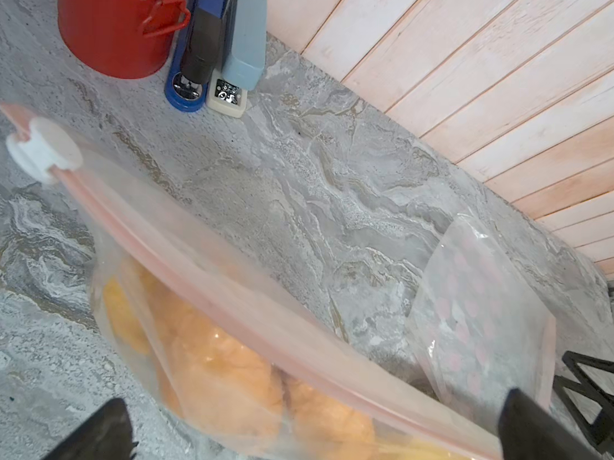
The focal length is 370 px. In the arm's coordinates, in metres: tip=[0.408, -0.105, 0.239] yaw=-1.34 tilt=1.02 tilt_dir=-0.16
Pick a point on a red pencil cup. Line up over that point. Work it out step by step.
Red pencil cup: pixel (116, 8)
Spot straight below the gripper: (154, 393)
Gap right in the picture ≈ -0.078 m
Gap up in the picture ≈ 0.231 m
Picture right, in the arm's axes = (cos(yaw), sin(yaw)) = (cos(-1.34), sin(-1.34)) = (0.229, -0.973)
Picture up, in the arm's axes = (-sin(yaw), cos(yaw)) = (0.973, 0.229)
Move = gap right * picture right + gap up * picture up = -0.078 * (0.229, -0.973) + 0.231 * (0.973, 0.229) = (0.207, 0.129) m
New position = tip + move = (0.408, -0.105) + (0.207, 0.129) = (0.615, 0.024) m
Distance to move = sqrt(0.207^2 + 0.129^2) = 0.244 m
Lined up already (within 0.02 m)? 0.244 >= 0.02, so no
